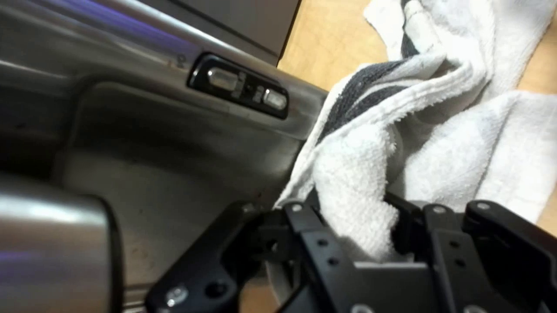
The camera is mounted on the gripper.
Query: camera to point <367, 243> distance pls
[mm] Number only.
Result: 124
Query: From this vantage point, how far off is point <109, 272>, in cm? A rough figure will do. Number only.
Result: 7
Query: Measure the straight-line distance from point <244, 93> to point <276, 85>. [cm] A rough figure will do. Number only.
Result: 2
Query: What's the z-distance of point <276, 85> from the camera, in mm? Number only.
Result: 157
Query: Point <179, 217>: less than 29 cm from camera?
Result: Yes.
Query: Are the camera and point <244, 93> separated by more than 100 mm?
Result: Yes.
